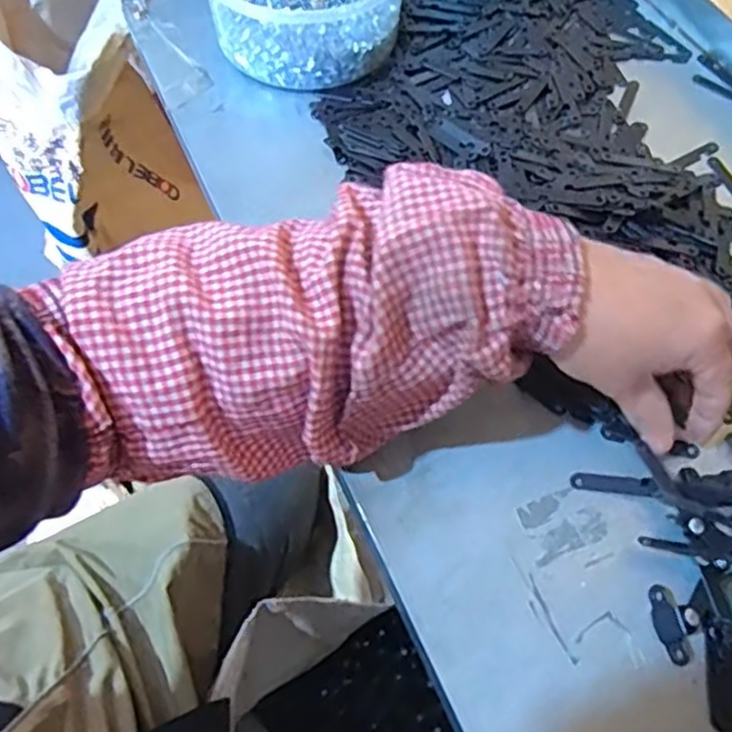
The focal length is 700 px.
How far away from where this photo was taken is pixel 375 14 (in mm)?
494

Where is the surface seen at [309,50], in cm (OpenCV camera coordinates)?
(-3.9, -22.7, 48.7)

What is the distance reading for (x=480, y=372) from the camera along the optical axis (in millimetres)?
290

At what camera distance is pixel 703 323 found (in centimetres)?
29.9

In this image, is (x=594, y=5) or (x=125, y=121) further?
(x=125, y=121)

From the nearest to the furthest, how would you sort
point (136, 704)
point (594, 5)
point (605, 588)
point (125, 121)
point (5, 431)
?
point (5, 431) < point (605, 588) < point (136, 704) < point (594, 5) < point (125, 121)

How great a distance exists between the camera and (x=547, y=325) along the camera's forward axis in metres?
0.296

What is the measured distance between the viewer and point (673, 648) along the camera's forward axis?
12.72 inches

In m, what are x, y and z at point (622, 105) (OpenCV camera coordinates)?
(0.190, -0.193, 0.496)

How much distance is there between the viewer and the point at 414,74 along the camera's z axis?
0.516m

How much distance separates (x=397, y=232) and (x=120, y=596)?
410 millimetres

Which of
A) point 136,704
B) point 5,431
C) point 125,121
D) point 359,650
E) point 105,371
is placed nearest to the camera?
point 5,431

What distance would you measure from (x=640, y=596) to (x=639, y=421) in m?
0.084

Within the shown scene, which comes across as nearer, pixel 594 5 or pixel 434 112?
pixel 434 112

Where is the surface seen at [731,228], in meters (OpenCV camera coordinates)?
(0.237, -0.090, 0.435)

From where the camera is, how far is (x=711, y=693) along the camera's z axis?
0.318 m

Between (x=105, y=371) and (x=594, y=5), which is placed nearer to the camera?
(x=105, y=371)

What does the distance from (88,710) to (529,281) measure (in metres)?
0.386

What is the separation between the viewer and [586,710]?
0.315m

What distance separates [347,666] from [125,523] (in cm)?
29.5

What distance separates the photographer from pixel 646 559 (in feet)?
1.134

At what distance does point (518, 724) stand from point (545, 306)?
183mm

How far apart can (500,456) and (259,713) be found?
0.502 m
